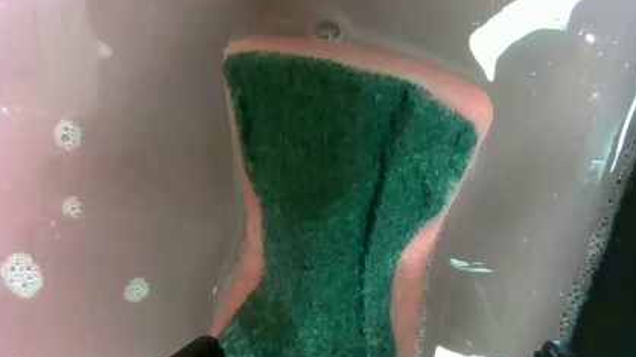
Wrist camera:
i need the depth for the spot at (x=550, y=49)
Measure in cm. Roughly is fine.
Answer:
10cm
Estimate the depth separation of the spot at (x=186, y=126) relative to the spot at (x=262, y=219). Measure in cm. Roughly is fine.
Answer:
2cm
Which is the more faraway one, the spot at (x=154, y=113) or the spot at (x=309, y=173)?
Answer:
the spot at (x=154, y=113)
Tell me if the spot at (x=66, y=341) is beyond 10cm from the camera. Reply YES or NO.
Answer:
YES
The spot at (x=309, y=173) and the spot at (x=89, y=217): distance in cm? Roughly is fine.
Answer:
7cm
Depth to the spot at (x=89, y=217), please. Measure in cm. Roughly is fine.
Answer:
13cm
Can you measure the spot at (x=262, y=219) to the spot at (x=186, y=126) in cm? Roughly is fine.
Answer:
3cm
